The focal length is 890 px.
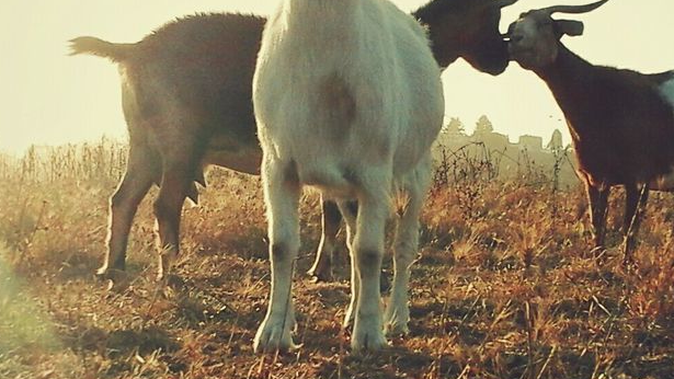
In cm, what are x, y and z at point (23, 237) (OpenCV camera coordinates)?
(-239, 35, 713)

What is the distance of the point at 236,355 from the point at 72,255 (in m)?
3.18

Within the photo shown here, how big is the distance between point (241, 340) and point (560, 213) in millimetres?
4636

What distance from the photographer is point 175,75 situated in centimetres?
667

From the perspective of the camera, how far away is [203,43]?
6.83 metres

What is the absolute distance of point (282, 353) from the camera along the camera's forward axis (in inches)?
170

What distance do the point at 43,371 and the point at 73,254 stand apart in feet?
10.8

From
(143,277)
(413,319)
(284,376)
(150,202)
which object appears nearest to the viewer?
(284,376)

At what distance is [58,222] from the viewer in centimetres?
744

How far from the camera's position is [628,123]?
7454 mm

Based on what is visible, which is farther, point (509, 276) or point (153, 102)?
point (153, 102)

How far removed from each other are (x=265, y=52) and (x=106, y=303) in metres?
1.91

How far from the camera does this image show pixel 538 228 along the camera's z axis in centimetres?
717

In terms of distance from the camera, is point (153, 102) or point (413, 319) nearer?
point (413, 319)

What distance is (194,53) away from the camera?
6774 mm

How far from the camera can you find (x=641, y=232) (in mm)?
7947

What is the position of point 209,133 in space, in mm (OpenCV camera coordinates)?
(-927, -421, 6669)

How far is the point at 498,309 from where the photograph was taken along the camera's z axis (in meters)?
4.68

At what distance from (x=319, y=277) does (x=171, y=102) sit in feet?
5.48

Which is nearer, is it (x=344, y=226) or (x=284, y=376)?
(x=284, y=376)

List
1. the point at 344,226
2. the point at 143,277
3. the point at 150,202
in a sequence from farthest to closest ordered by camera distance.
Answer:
the point at 150,202, the point at 344,226, the point at 143,277

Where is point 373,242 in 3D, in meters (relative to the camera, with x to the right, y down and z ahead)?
(0.18, 0.26, 4.43)

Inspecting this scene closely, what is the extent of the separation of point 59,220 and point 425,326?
3833mm
